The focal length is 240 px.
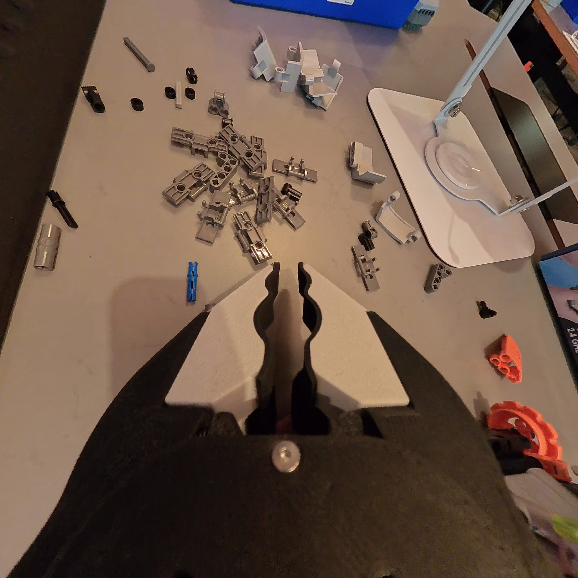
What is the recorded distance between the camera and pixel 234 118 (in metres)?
0.200

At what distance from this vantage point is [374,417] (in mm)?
61

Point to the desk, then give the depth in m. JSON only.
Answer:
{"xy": [94, 359], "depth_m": 0.120}

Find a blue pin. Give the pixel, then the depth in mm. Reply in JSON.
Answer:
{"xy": [191, 281], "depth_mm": 142}

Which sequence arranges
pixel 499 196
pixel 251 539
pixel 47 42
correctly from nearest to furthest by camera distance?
pixel 251 539 < pixel 47 42 < pixel 499 196

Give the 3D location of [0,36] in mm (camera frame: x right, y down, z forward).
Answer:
(-161, -141, 135)

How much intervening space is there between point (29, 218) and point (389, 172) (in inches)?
10.77

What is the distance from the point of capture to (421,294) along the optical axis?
204mm

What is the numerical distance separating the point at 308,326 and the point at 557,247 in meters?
0.384

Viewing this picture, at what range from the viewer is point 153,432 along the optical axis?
0.057m

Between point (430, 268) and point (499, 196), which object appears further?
point (499, 196)

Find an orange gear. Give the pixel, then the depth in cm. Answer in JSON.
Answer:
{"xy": [549, 435], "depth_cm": 14.8}

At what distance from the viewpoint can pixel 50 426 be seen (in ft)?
0.351

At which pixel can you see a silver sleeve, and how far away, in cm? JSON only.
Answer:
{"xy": [47, 247], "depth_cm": 12.3}

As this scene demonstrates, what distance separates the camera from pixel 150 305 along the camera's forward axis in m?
0.136

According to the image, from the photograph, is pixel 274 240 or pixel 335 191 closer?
pixel 274 240

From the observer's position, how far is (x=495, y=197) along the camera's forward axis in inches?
10.93

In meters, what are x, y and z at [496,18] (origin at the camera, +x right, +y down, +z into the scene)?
(1.456, -1.898, 1.701)

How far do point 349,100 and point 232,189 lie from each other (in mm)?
191

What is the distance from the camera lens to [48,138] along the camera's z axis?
0.138m

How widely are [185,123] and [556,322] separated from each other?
0.393m
